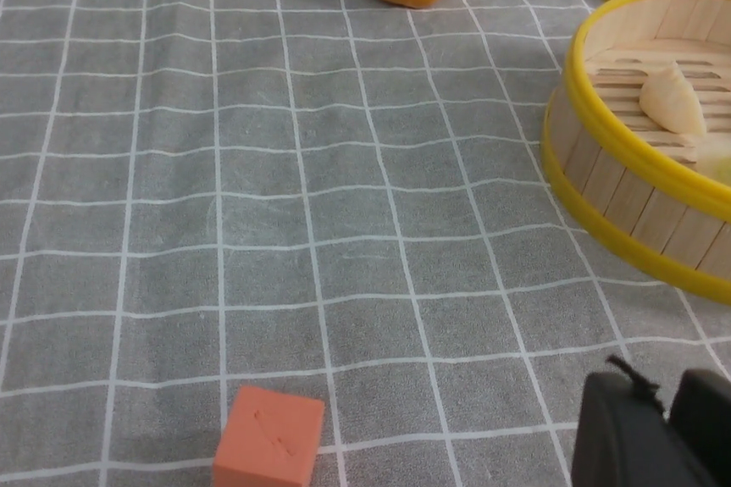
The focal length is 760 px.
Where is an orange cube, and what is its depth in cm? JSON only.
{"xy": [268, 445], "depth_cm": 28.9}
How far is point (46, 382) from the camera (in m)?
0.339
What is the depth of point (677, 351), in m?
0.375
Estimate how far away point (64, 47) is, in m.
0.511
